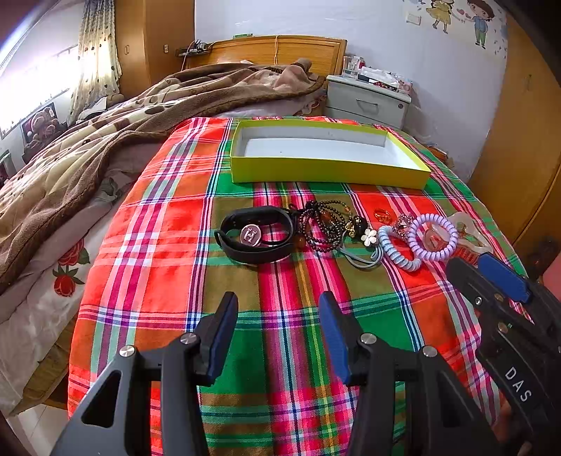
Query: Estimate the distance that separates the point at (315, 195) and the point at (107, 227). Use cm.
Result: 41.1 cm or so.
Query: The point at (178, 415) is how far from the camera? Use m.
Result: Looks like 0.040 m.
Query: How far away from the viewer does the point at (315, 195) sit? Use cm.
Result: 22.9 cm or so.
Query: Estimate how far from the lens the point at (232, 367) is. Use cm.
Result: I'd say 11.6 cm.
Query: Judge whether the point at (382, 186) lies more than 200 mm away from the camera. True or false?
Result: true
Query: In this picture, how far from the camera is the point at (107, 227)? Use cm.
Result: The depth is 34.7 cm.
